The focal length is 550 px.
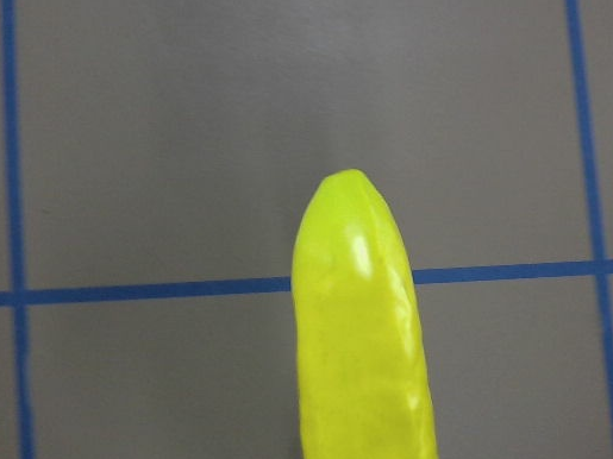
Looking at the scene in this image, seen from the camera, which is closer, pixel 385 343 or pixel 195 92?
pixel 385 343

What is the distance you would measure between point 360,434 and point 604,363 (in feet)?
1.027

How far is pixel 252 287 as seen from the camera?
382 mm

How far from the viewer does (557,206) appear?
38.2 cm

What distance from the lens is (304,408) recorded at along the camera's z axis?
147mm

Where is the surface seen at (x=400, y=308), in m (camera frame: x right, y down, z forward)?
(0.024, 0.020, 0.139)

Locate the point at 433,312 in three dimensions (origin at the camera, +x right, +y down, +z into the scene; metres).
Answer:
(0.089, 0.058, 0.381)

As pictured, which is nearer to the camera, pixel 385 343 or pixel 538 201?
pixel 385 343

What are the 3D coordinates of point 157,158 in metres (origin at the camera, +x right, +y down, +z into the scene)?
(-0.103, -0.049, 0.386)

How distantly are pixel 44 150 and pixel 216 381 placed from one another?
7.82 inches

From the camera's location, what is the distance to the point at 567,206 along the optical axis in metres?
0.382

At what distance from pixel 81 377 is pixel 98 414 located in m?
0.027

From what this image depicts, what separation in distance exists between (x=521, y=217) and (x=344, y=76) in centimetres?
16.0

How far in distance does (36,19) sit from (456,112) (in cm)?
30.4

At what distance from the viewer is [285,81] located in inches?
15.23

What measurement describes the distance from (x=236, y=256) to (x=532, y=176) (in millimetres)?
216

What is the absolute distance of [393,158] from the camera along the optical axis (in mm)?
384

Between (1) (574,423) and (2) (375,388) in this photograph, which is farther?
(1) (574,423)

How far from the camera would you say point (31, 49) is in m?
0.389

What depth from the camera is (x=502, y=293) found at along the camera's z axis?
38.1cm

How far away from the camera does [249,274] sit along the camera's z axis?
38.3 cm
